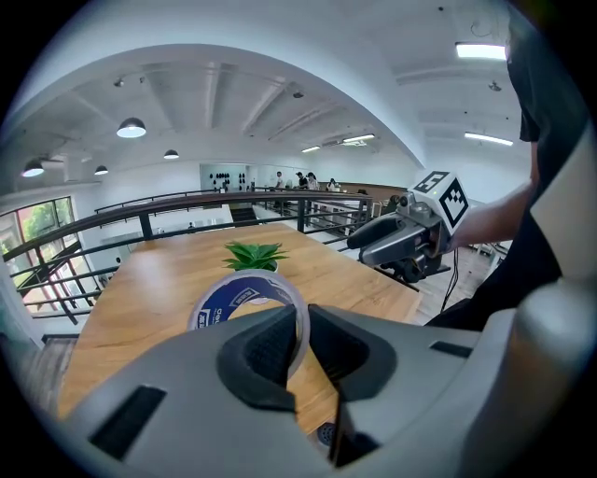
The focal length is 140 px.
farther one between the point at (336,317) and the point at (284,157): point at (284,157)
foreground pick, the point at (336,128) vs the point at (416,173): point at (416,173)
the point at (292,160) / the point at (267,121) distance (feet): 7.0
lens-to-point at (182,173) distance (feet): 14.3
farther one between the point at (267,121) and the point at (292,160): point at (292,160)
